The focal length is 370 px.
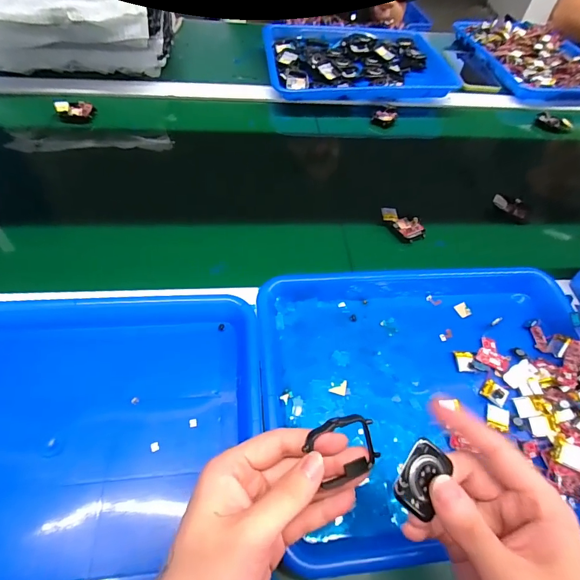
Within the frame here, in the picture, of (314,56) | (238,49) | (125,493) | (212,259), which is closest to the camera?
(125,493)

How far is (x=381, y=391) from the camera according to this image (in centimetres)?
34.8

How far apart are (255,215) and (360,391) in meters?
1.088

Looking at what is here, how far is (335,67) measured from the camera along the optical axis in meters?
0.648

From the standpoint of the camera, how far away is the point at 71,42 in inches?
22.01

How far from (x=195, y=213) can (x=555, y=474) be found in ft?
3.918

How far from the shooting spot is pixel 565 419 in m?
0.346

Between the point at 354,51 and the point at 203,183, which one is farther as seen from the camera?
the point at 203,183

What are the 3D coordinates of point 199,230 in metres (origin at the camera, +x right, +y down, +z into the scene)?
(-0.321, -0.212, 1.327)

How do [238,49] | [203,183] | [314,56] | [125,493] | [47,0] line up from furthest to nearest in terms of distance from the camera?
[203,183], [238,49], [314,56], [47,0], [125,493]

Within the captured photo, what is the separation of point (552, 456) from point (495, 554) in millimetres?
174

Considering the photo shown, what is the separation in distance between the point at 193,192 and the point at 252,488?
1167 mm

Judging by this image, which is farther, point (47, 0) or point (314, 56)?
point (314, 56)

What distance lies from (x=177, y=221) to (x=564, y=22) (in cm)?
117.3

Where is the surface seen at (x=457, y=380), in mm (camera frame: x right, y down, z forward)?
(163, 87, 364)

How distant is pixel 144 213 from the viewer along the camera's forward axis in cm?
121.5

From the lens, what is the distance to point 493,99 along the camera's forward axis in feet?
2.283

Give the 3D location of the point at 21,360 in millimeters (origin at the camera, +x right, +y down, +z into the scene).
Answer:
(-293, 76, 408)

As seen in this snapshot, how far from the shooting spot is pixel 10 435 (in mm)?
386

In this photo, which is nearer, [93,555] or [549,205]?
[93,555]

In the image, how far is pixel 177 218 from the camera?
1271 millimetres

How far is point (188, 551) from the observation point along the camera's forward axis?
0.625ft

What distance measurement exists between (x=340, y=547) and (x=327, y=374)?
0.436ft
